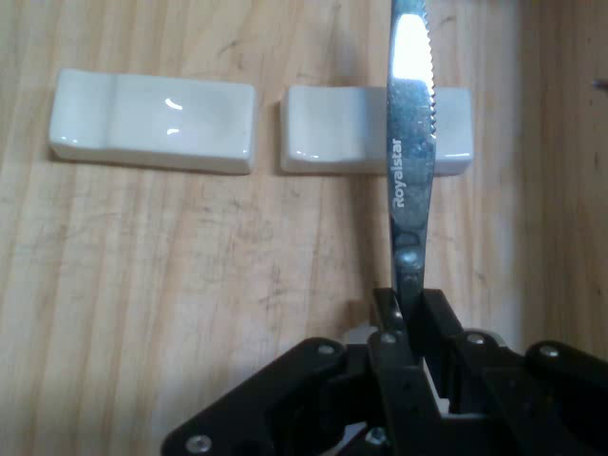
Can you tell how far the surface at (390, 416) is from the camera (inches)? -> 4.0 inches
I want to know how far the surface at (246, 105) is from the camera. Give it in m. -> 0.221 meters
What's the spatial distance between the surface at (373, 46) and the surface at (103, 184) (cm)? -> 12.8 centimeters
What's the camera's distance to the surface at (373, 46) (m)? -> 0.251 meters
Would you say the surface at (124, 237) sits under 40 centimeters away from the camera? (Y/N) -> Y
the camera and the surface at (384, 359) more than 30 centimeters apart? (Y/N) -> N
